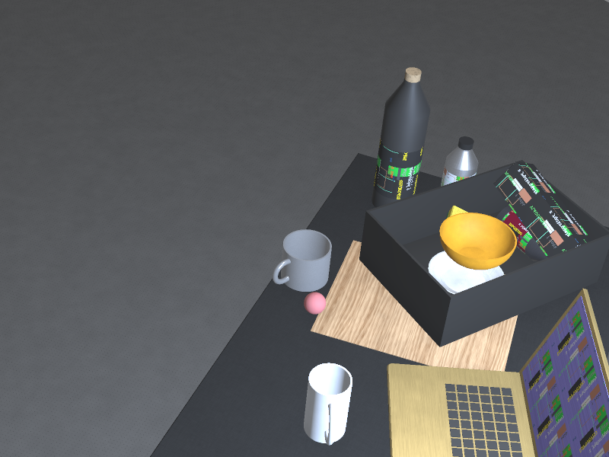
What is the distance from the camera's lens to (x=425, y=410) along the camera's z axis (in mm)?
1589

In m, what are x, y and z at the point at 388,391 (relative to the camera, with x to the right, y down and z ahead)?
(0.139, 0.269, 1.617)

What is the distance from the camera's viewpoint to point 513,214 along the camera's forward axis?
6.323ft

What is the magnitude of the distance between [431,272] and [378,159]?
0.279 meters

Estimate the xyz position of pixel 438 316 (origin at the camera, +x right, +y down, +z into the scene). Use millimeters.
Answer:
(233, 152, 1690)

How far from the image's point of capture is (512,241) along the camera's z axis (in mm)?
1776

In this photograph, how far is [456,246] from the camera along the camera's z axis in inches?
71.31

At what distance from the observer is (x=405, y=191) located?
6.450ft

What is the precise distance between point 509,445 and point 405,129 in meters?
0.637

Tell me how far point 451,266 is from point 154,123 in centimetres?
215.8

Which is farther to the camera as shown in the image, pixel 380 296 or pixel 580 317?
pixel 380 296

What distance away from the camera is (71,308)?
2968 millimetres

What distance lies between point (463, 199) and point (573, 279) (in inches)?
10.49

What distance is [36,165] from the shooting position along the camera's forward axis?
3.512 meters

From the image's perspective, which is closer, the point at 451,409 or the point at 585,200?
the point at 451,409

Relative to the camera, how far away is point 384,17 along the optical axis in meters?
4.586

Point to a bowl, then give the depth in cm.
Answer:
(477, 241), 182.4 cm

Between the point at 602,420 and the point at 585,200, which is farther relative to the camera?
the point at 585,200
